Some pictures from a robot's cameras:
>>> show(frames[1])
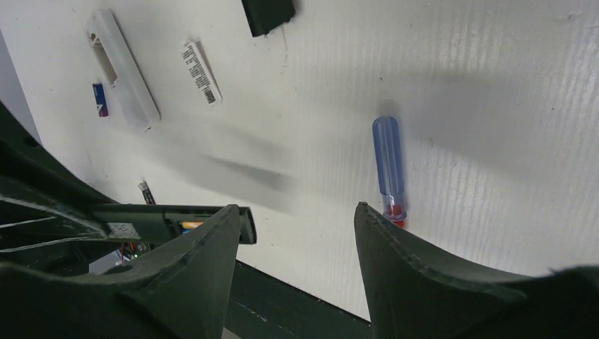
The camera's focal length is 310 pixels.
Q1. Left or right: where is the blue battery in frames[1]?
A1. left

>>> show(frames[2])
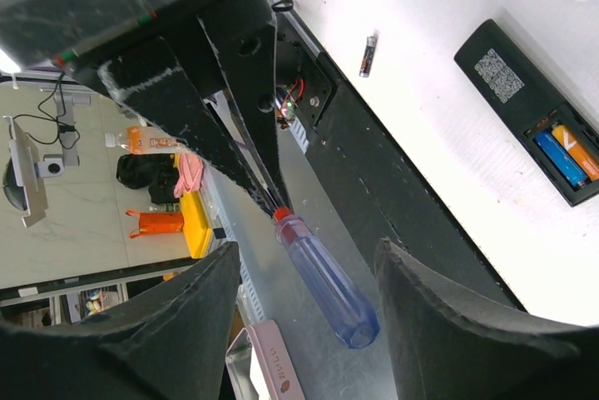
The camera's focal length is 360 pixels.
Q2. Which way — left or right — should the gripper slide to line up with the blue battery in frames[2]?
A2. right

